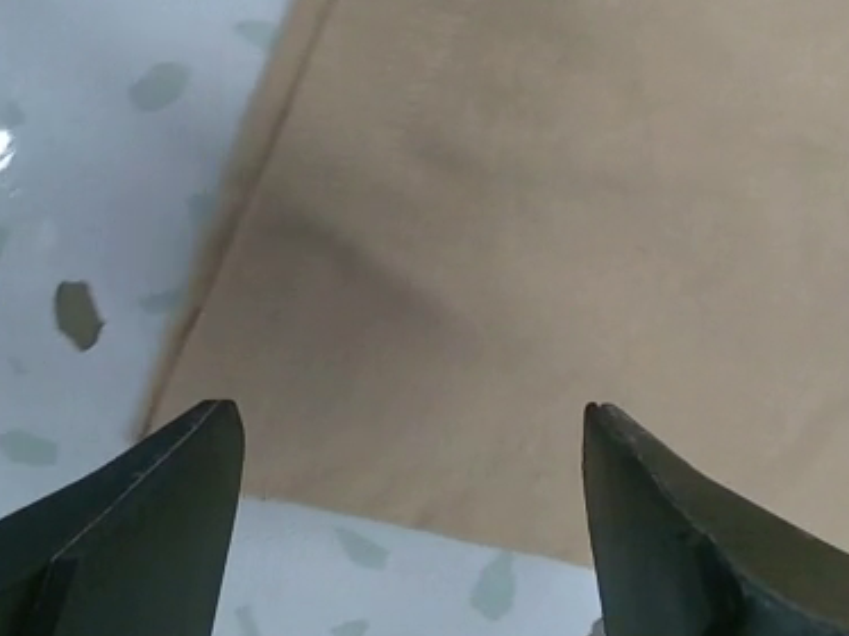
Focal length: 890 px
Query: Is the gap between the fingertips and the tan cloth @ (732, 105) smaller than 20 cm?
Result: yep
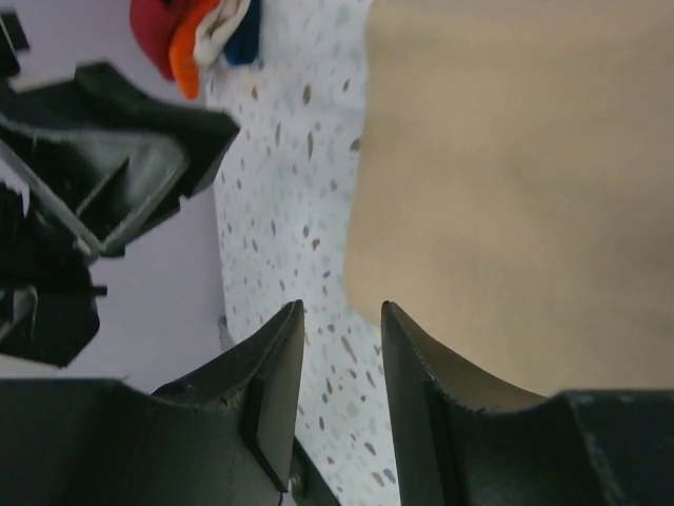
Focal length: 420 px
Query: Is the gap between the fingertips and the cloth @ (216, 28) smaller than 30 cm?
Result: nope
